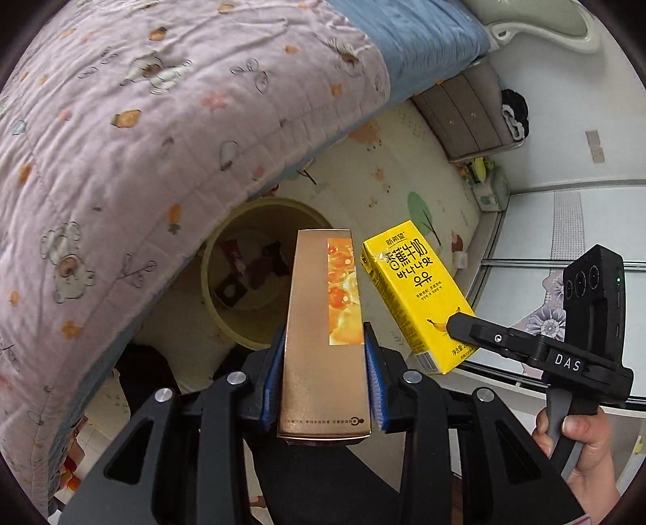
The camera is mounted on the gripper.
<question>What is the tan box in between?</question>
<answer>The black gripper's jaws</answer>
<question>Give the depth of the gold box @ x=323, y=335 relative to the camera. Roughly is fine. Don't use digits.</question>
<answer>eleven centimetres</answer>
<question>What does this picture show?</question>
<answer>In a bedroom, a black gripper holds a tan box while a hand uses another gripper to hold a yellow carton, with a bed and a round bin nearby.</answer>
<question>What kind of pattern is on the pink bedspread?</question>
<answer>It has small cartoon animals and plant-like drawings scattered over it.</answer>
